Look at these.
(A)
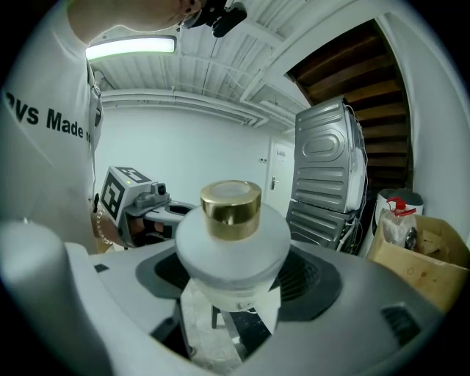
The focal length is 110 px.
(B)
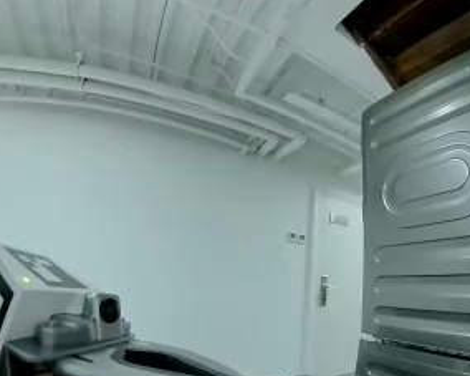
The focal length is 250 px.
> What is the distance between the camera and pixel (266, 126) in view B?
2.05 m
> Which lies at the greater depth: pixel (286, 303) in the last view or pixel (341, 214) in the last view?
pixel (341, 214) in the last view
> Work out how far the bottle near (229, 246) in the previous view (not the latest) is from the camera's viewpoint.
0.05 m
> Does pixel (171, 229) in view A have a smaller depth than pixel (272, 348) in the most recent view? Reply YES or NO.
YES
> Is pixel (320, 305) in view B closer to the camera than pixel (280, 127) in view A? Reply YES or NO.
YES
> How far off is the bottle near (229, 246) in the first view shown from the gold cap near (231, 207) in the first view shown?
0.02 m
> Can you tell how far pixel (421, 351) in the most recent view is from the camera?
0.43 m
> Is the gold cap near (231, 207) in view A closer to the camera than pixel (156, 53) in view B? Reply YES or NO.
YES
